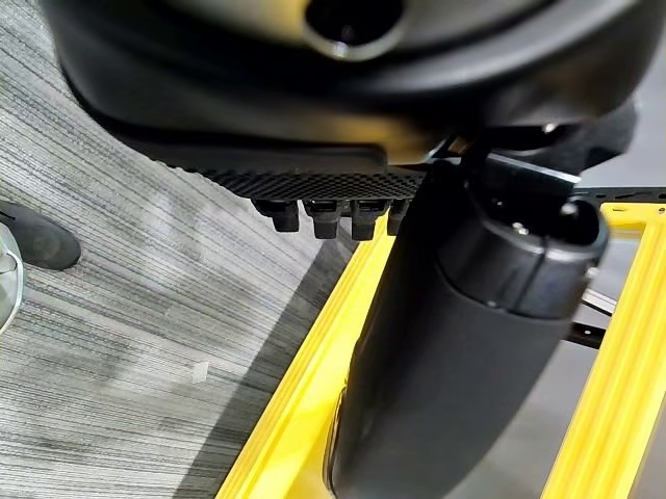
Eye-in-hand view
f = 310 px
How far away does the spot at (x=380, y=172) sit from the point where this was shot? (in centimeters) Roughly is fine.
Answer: The camera is 6 cm from the spot at (x=380, y=172).
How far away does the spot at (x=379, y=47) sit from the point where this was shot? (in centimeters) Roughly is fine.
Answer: The camera is 4 cm from the spot at (x=379, y=47).
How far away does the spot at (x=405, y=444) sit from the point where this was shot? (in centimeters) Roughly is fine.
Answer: The camera is 7 cm from the spot at (x=405, y=444).
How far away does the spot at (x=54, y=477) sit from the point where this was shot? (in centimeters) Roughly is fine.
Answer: The camera is 51 cm from the spot at (x=54, y=477).
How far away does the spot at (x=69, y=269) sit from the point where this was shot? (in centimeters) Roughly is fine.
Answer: The camera is 47 cm from the spot at (x=69, y=269).
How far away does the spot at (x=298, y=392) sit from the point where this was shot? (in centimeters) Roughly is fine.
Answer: The camera is 46 cm from the spot at (x=298, y=392).
